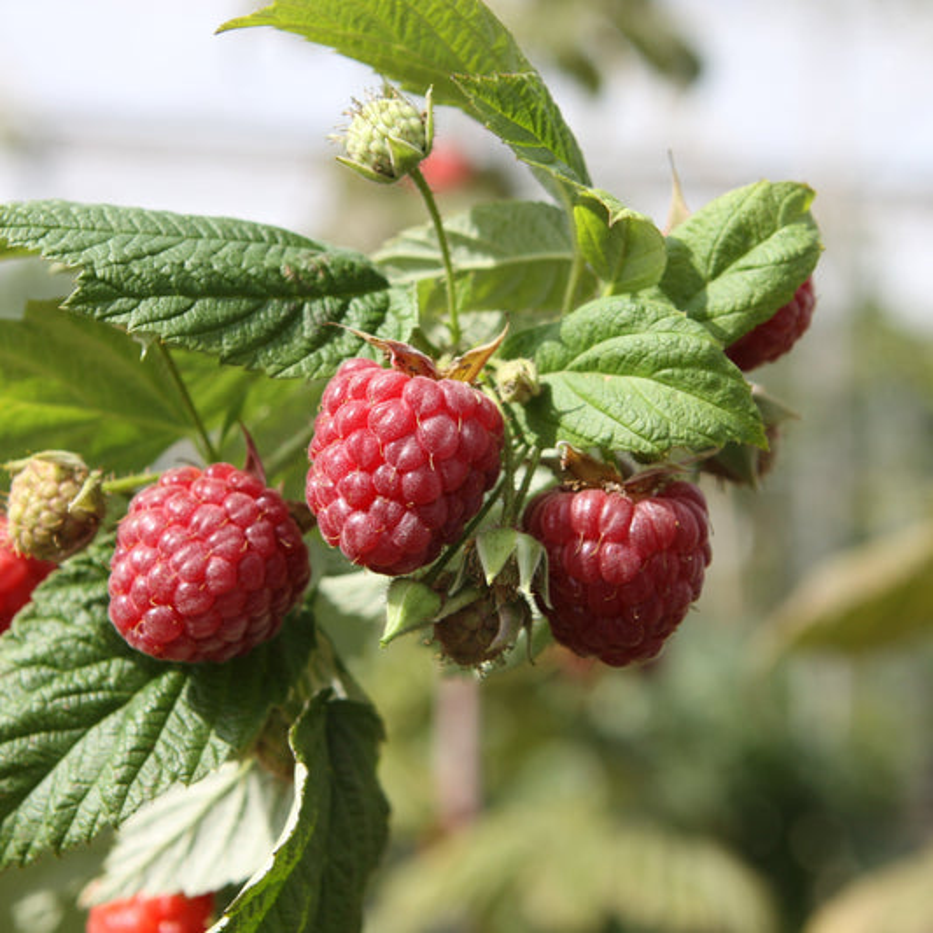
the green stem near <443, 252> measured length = 21 mm
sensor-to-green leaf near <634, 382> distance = 181 mm
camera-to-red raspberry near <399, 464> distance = 179 mm
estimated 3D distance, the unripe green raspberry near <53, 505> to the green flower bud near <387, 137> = 57 mm
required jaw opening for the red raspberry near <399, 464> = 21 mm
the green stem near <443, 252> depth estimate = 198 mm
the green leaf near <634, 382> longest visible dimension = 28 mm
